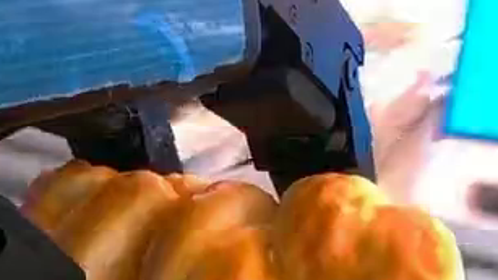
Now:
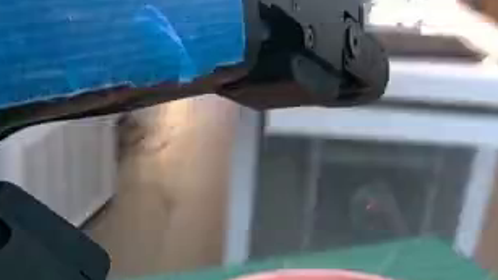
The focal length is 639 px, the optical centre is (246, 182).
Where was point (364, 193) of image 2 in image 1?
out of view
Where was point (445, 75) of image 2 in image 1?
out of view
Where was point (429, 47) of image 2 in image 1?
out of view
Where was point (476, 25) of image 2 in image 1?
out of view
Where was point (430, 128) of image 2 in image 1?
out of view
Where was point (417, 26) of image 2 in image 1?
out of view
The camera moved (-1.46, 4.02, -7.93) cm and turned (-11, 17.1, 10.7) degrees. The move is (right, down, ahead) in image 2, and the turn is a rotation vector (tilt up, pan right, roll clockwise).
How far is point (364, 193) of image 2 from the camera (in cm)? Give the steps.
Match in image 1: out of view, so can't triangulate
Estimated depth ≈ 147.8 cm
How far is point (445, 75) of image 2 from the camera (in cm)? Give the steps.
Match in image 1: out of view, so can't triangulate
Estimated depth ≈ 118.1 cm
